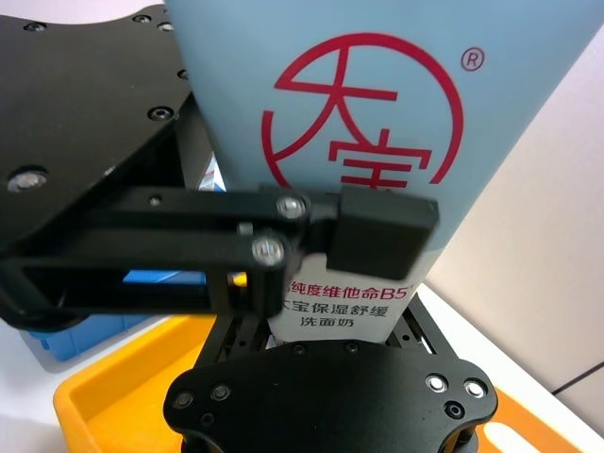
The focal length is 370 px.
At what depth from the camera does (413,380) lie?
10.9 cm

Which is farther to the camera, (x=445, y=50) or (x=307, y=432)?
(x=307, y=432)

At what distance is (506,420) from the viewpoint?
0.327 m

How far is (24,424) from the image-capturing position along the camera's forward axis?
1.041 feet

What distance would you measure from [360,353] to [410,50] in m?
0.089

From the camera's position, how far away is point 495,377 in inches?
18.01

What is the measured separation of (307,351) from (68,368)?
343 mm

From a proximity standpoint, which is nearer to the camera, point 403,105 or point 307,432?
point 403,105

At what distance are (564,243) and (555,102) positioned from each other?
0.492 feet

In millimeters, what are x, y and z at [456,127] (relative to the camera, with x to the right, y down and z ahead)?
(31, -20, 74)

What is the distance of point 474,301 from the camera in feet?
1.698

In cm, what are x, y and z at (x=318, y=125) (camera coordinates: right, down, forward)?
(0.3, -2.1, 7.6)

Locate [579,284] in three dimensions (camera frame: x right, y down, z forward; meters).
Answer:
(0.301, 0.065, 0.400)

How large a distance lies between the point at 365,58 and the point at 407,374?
0.293 feet

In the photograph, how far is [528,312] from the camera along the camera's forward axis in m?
0.461

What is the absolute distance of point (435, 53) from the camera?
64mm

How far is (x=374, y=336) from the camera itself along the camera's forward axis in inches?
4.92

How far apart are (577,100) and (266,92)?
1.257 ft

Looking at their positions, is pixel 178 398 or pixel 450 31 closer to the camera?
pixel 450 31

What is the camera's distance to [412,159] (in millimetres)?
79

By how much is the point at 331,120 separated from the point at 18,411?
15.82 inches
